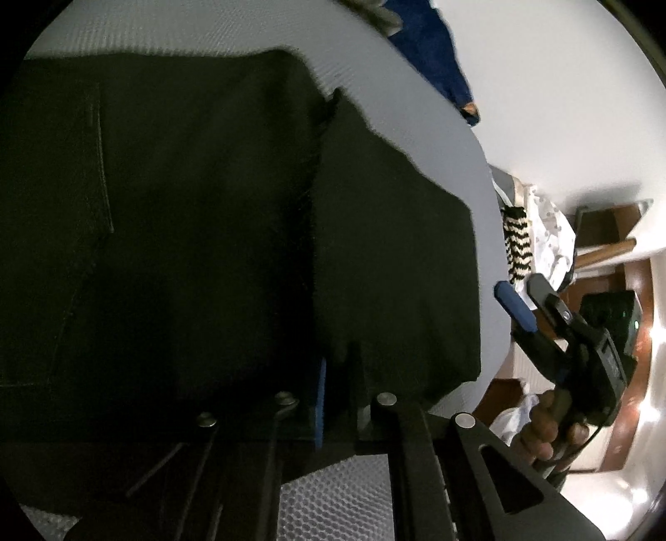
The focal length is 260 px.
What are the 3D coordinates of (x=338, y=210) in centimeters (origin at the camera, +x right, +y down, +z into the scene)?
(0.3, -4.2, 14.7)

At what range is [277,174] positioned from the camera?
0.12 meters

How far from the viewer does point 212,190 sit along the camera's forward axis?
0.322ft

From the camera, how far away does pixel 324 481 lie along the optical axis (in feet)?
0.41

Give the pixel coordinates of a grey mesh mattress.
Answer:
[416, 107]

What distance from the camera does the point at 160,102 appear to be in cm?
7.5

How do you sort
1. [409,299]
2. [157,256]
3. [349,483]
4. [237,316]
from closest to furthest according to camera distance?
[157,256]
[237,316]
[349,483]
[409,299]

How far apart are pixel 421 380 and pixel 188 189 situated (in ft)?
0.64

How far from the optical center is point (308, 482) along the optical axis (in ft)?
0.38

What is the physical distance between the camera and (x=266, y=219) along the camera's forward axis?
0.385 feet

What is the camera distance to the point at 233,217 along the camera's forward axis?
0.11m

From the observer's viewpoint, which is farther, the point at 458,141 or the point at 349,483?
the point at 458,141

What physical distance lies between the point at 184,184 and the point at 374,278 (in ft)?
0.40

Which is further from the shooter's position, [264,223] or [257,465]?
[264,223]

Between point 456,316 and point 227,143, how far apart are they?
23.7 cm

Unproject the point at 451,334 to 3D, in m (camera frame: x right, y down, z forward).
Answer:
(0.112, 0.049, 0.221)

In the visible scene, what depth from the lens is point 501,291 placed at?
18.2cm

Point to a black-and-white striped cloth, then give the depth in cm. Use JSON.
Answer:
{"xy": [516, 245], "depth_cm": 68.2}

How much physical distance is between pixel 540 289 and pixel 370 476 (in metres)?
0.18
